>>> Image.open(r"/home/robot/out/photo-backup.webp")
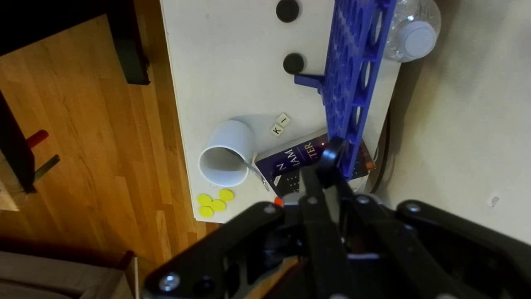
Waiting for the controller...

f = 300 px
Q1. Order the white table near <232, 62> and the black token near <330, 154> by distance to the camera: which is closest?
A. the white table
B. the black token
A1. B.

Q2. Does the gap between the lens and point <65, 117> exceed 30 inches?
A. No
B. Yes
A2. B.

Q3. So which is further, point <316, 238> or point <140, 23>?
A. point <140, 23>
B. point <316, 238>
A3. A.

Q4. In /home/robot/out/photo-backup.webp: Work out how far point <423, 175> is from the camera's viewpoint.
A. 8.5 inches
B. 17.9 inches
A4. B.

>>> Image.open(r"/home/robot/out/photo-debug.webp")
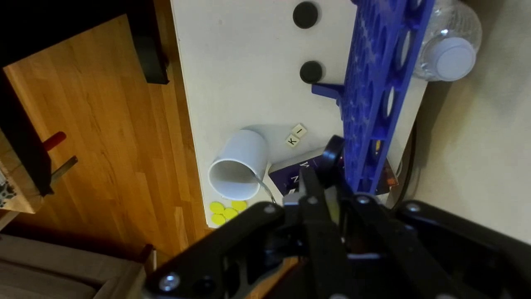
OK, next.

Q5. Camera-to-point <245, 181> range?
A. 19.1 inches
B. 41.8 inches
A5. A.

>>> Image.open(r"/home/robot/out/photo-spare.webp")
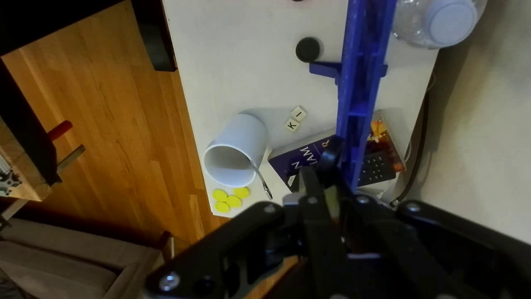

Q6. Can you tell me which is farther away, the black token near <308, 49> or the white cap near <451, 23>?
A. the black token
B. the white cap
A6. A.

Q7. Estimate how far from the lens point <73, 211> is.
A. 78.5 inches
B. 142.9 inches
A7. A.

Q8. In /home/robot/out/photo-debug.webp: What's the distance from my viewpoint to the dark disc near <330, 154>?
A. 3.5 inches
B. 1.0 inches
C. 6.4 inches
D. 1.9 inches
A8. C.

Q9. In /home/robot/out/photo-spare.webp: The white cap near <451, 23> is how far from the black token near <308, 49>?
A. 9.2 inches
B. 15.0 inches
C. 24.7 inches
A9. A.

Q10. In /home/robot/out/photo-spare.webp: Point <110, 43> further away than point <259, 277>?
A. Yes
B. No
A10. A.

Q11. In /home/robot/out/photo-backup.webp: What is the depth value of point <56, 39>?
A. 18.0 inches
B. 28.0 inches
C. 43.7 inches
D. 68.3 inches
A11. C.

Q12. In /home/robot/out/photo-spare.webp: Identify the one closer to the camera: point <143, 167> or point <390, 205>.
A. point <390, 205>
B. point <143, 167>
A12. A.

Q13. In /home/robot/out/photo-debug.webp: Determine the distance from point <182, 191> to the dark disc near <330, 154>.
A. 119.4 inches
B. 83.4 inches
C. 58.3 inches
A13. C.

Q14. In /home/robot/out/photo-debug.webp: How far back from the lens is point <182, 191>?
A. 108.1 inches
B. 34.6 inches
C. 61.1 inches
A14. C.

